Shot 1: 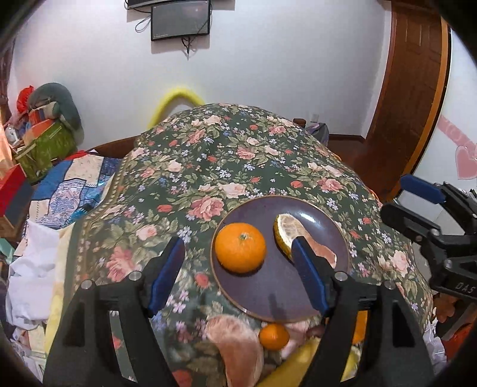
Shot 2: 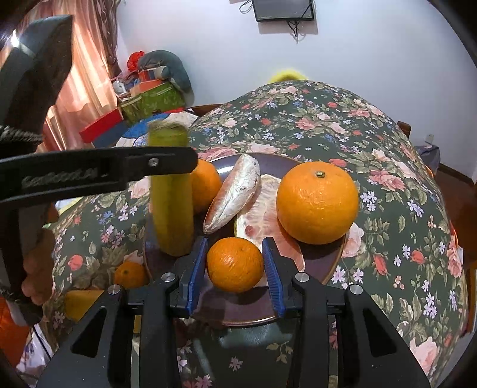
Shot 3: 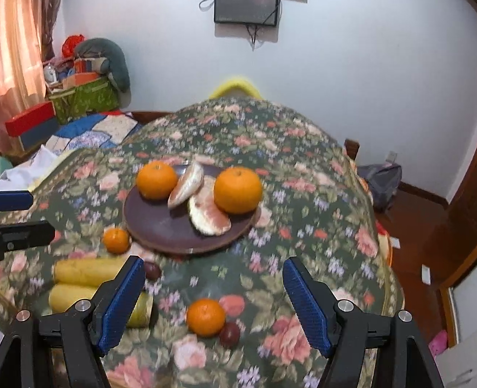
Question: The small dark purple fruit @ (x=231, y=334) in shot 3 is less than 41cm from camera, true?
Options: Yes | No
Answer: Yes

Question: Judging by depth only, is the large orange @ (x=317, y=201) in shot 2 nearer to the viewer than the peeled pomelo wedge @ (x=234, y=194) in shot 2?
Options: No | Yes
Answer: Yes

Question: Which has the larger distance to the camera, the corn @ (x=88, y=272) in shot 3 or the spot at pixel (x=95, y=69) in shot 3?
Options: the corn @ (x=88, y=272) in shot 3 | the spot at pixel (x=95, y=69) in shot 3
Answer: the spot at pixel (x=95, y=69) in shot 3

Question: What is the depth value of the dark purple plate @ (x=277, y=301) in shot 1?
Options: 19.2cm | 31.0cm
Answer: 19.2cm

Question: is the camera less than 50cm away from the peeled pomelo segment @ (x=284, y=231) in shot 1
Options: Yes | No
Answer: Yes

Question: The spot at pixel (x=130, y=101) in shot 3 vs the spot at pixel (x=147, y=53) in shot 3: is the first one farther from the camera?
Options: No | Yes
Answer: Yes

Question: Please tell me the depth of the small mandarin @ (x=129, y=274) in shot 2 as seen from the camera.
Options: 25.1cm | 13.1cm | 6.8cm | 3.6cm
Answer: 13.1cm

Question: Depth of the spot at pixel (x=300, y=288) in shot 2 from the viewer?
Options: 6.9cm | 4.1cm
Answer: 6.9cm

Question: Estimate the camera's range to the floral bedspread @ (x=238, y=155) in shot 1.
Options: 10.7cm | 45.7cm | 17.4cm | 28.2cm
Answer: 45.7cm

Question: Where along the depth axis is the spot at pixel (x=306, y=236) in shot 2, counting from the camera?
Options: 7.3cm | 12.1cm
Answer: 12.1cm

